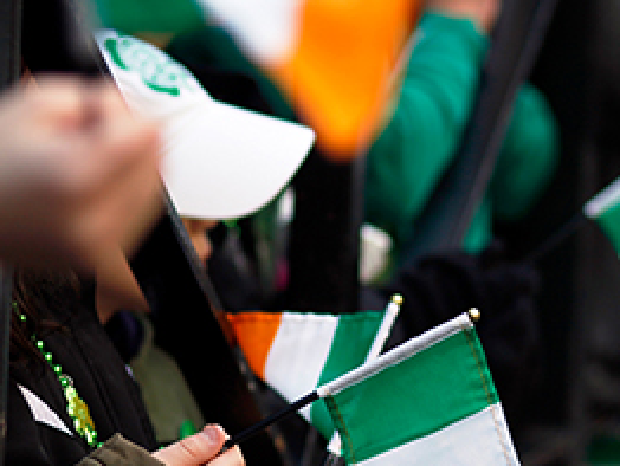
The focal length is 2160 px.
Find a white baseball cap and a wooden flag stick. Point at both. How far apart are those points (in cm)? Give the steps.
White baseball cap: pixel (204, 136), depth ≈ 200.8 cm
Wooden flag stick: pixel (330, 452), depth ≈ 196.3 cm
Offset across the image ≈ 31.6 cm
Depth offset = 200.8 - 196.3 = 4.5 cm
Straight-line distance = √(offset across the image² + depth offset²) = √(31.6² + 4.5²) = 31.9 cm
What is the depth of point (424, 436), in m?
1.891
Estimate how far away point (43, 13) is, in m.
1.729
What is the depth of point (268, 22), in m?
1.449
